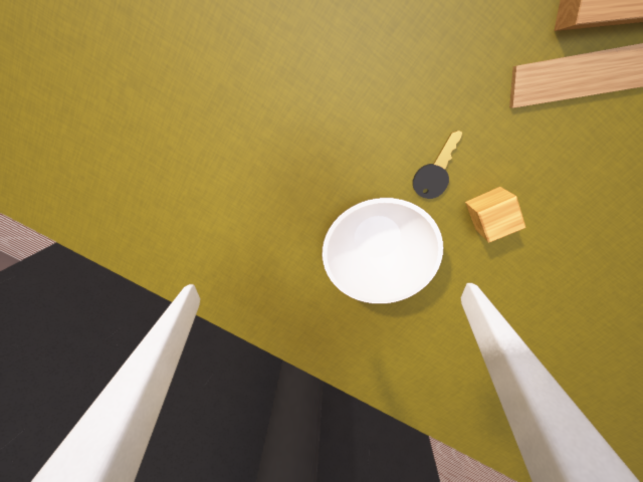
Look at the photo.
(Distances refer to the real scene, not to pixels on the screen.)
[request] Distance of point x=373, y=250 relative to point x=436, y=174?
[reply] 72 mm
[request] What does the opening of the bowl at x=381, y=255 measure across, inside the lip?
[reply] 76 mm
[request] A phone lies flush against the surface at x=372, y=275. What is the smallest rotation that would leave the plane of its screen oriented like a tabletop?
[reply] 52 deg
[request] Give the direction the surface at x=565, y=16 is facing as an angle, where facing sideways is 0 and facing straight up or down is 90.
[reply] 0 deg
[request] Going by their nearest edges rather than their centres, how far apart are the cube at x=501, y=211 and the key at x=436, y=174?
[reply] 19 mm
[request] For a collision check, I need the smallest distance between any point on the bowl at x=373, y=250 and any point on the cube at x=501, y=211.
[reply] 30 mm
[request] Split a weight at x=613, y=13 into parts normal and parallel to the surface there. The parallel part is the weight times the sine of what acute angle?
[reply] 0 deg
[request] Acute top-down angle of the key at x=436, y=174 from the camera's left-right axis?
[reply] 77 deg
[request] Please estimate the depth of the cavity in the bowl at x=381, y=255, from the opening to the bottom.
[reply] 29 mm
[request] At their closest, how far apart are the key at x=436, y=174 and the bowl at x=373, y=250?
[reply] 18 mm
